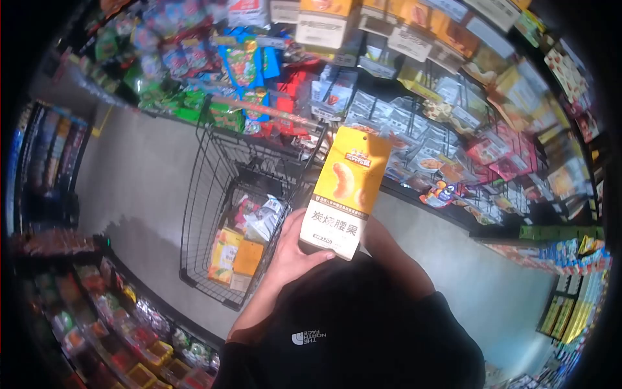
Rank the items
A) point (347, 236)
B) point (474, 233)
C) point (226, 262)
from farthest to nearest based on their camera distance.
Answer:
1. point (474, 233)
2. point (226, 262)
3. point (347, 236)

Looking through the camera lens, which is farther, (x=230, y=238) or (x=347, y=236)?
(x=230, y=238)

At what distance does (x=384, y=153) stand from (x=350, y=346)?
0.373 meters

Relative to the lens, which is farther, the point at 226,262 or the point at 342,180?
the point at 226,262

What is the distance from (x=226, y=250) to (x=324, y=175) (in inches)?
25.96

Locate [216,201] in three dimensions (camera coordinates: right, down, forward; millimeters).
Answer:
(-462, -21, 890)

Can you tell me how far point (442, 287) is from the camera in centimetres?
137.3

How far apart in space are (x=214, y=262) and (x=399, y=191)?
4.045ft

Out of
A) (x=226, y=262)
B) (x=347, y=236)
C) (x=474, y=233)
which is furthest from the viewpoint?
(x=474, y=233)

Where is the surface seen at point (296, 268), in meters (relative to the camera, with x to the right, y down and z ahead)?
(-0.027, 0.111, 0.343)

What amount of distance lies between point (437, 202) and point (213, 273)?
53.52 inches

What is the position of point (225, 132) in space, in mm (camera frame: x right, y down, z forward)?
(-625, -538, 1288)

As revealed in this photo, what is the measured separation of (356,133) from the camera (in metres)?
0.362

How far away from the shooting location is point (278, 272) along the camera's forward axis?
34.8 centimetres

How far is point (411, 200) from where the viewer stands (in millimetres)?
1304

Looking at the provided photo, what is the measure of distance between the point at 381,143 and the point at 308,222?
204 mm

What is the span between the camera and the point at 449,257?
4.337 feet

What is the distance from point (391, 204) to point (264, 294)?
4.300 feet

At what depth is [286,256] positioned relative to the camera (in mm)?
350

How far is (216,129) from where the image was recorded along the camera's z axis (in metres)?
1.236

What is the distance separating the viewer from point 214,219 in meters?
0.908

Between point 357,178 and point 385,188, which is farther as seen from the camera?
point 385,188

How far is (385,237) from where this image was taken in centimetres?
40.1
